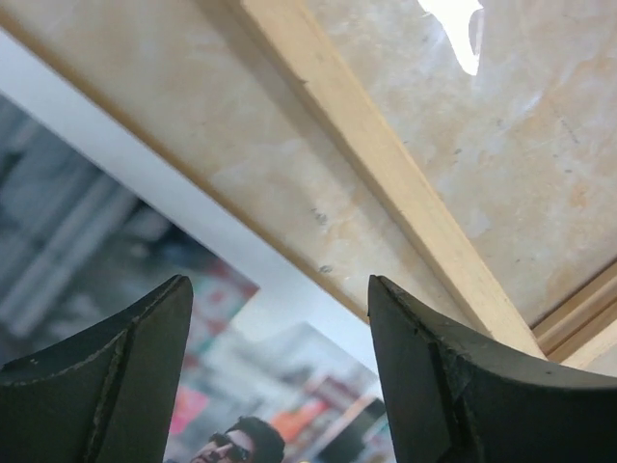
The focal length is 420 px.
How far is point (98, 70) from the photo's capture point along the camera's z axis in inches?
5.62

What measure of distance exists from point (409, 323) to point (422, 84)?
111mm

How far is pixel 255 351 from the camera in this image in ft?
0.626

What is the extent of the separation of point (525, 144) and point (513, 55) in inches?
1.56

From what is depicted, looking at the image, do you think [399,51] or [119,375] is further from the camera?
[399,51]

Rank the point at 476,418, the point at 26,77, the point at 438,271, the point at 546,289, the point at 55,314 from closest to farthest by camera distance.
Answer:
the point at 476,418
the point at 26,77
the point at 55,314
the point at 438,271
the point at 546,289

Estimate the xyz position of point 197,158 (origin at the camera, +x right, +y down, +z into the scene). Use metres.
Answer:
(-0.044, -0.029, 0.161)

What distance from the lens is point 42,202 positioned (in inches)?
5.81

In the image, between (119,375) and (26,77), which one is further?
(26,77)

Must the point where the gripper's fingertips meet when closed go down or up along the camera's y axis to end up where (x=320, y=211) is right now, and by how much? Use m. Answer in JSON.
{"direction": "up", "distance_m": 0.028}

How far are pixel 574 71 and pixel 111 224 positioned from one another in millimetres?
207

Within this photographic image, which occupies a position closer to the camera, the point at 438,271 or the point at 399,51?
the point at 399,51

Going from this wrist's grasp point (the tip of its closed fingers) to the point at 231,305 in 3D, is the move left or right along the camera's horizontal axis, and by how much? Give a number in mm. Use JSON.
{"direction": "left", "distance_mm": 23}

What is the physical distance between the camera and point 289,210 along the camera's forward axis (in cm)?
17.8

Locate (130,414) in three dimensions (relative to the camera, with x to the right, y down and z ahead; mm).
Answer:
(-38, 39, 86)

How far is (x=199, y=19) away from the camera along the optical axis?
0.146 m

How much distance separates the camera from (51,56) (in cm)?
13.7

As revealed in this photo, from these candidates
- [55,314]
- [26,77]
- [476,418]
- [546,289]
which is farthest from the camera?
[546,289]

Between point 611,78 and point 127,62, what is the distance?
20.7cm

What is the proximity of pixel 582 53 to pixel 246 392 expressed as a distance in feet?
0.703

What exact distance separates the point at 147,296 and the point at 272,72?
0.311ft

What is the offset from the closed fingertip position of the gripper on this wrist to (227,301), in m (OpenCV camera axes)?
(-0.025, 0.011, 0.030)

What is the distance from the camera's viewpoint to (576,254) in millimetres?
224

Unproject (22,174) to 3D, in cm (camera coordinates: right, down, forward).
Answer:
(-10.4, -2.1, 14.3)

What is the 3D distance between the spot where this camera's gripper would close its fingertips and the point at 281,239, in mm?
35

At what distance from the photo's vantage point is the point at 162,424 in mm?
110

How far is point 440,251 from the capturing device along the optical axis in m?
0.200
